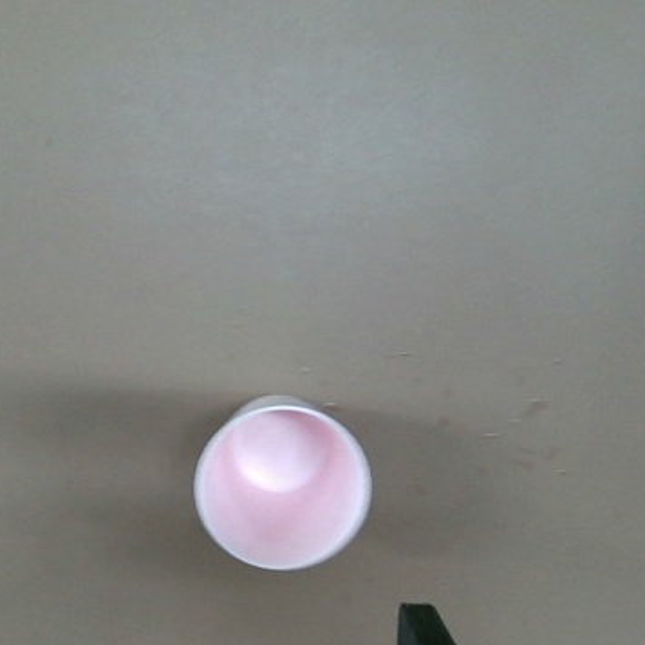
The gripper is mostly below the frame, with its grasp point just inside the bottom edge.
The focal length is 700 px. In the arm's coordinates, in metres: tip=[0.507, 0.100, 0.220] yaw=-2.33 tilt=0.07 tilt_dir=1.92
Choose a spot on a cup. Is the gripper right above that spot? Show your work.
Cup: at (284, 481)
Spot straight below the gripper: (230, 420)
Error right in the image ≈ 0.027 m
Error up in the image ≈ -0.043 m
Image right, in the arm's axes = (cos(yaw), sin(yaw)) = (cos(-2.33), sin(-2.33)) = (-0.688, -0.725)
Image up, in the arm's axes = (-sin(yaw), cos(yaw)) = (0.725, -0.688)
Move = error right · image right + error up · image up = 0.027 · (-0.688, -0.725) + (-0.043) · (0.725, -0.688) = (-0.050, 0.010) m
New position = tip + move = (0.507, 0.100) + (-0.050, 0.010) = (0.457, 0.110) m
Length of the move = √((-0.050)² + 0.010²) = 0.051 m
Lined up (within 0.02 m)? 0.051 ≥ 0.02, so no
